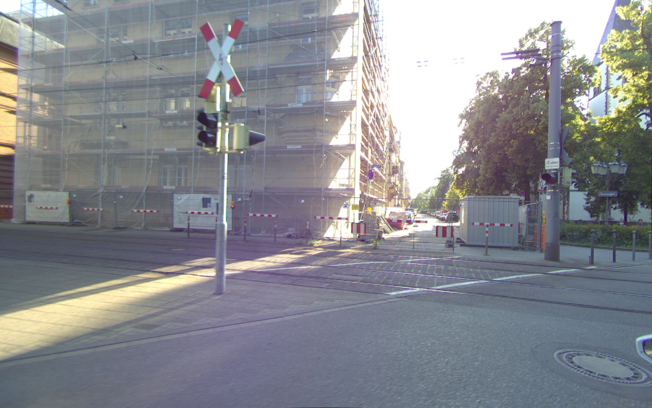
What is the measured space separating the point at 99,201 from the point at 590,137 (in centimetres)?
3326

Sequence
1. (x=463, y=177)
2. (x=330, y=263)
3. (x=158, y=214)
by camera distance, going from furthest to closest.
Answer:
(x=463, y=177) → (x=158, y=214) → (x=330, y=263)

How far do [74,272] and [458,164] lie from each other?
154 ft

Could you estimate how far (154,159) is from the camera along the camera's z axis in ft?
67.0

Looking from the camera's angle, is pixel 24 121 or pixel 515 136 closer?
pixel 24 121

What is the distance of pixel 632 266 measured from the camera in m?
9.56

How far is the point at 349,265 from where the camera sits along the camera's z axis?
8455 mm

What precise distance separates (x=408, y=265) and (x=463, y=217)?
841 cm

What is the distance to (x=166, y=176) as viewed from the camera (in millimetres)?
20516

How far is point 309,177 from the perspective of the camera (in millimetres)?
17947

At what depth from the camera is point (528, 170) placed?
31.6 meters

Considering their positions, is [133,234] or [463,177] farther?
[463,177]

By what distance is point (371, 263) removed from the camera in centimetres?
870

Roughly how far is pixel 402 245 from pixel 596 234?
11.4 meters

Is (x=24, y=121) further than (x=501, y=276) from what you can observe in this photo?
Yes

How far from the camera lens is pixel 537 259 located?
400 inches

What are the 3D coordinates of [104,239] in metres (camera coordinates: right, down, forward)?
(-8.41, 1.19, 12.53)

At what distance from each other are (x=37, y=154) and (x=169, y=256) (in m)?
18.4

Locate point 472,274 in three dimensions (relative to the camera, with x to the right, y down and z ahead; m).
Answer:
(3.28, 1.48, 7.61)

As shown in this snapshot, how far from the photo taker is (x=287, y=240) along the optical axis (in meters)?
14.0

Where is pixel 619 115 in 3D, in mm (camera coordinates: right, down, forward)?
(21096, -6327, 24267)

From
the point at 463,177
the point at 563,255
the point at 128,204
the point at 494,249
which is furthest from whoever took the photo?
the point at 463,177

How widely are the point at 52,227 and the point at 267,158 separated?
11.4 m
